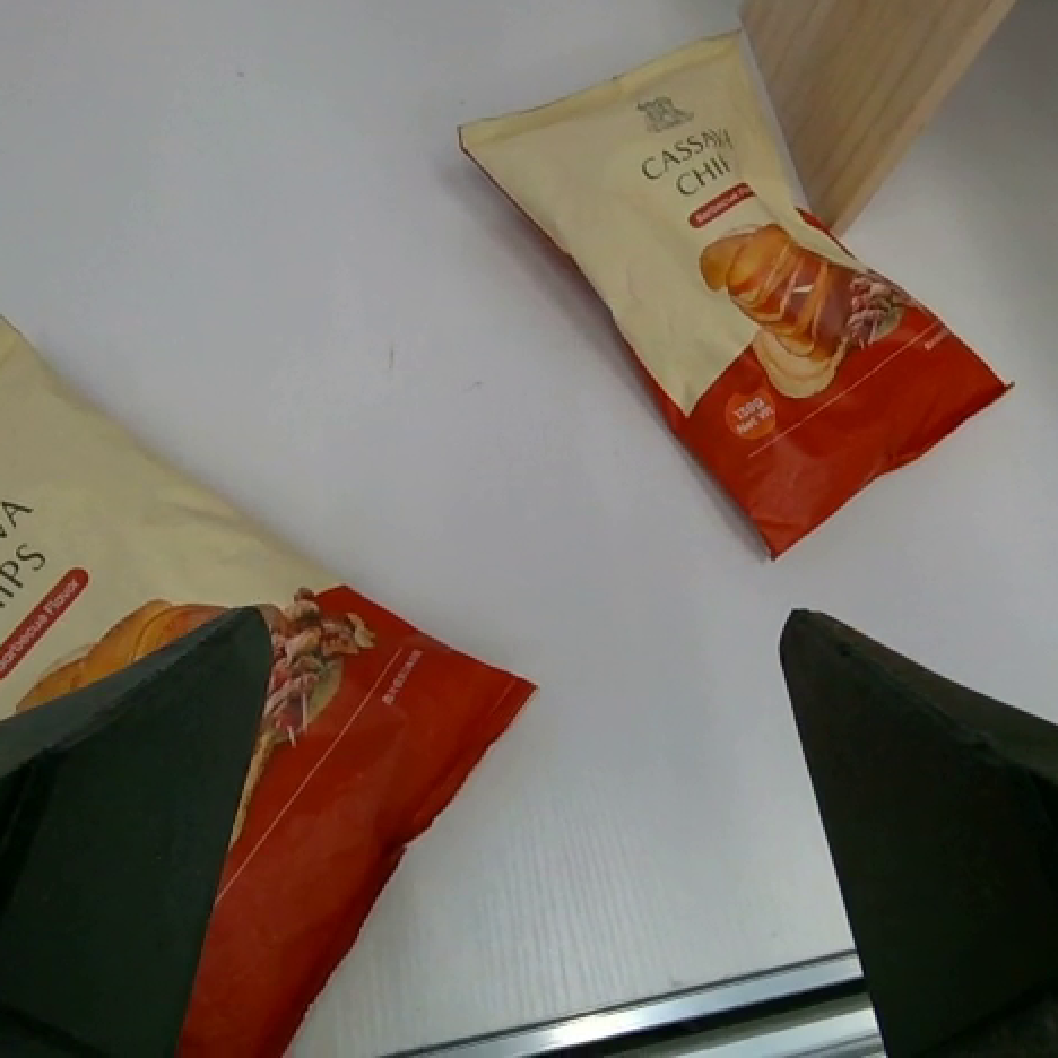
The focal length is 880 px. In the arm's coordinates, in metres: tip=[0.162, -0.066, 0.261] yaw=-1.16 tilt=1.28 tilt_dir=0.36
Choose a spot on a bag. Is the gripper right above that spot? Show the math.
Bag: pixel (803, 378)
Where the gripper would land: (437, 794)
Offset right in the image ≈ 0.175 m
Offset up in the image ≈ 0.209 m
Image right, in the arm's axes = (cos(yaw), sin(yaw)) = (cos(-1.16), sin(-1.16)) = (0.399, -0.917)
Image up, in the arm's axes = (-sin(yaw), cos(yaw)) = (0.917, 0.399)
Move = offset right × image right + offset up × image up = 0.175 × (0.399, -0.917) + 0.209 × (0.917, 0.399) = (0.261, -0.077) m
New position = tip + move = (0.162, -0.066) + (0.261, -0.077) = (0.423, -0.143) m
Length of the move = √(0.261² + (-0.077)²) = 0.272 m
Lined up (within 0.02 m)? 0.272 ≥ 0.02, so no
